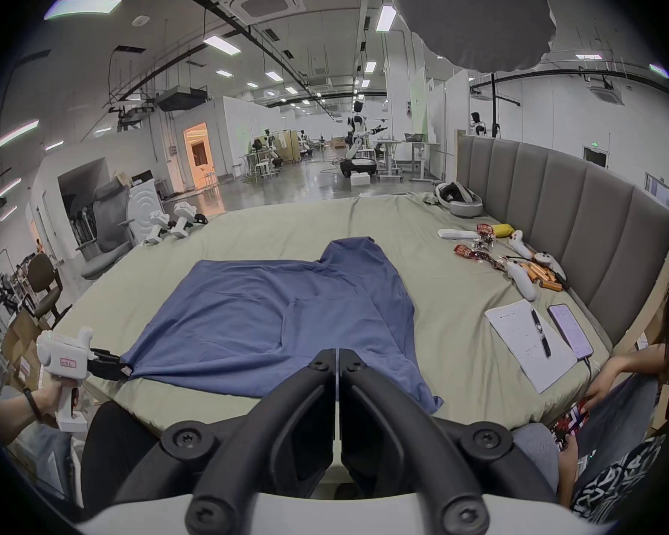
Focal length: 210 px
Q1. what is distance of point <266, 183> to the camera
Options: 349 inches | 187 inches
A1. 187 inches

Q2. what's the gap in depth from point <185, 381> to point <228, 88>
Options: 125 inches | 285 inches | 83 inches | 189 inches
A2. 189 inches

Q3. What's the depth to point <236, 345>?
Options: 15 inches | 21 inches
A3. 15 inches

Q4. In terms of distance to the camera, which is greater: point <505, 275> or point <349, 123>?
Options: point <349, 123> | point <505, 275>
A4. point <349, 123>

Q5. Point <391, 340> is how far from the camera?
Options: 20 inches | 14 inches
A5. 14 inches

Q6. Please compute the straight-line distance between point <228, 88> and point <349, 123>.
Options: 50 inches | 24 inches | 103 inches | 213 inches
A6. 213 inches

